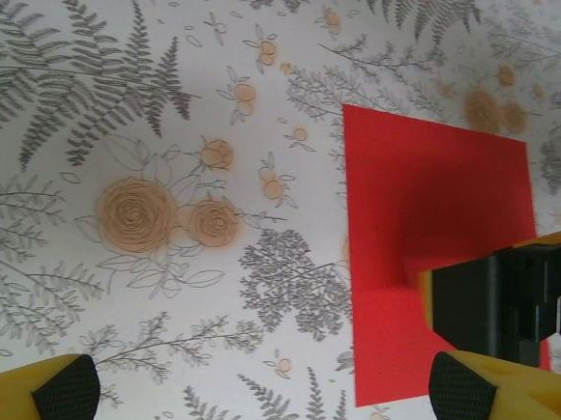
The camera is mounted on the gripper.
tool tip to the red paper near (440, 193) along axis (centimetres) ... 19.7
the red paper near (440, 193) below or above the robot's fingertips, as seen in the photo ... above
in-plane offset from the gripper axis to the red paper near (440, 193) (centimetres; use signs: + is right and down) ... [13.6, 2.5]
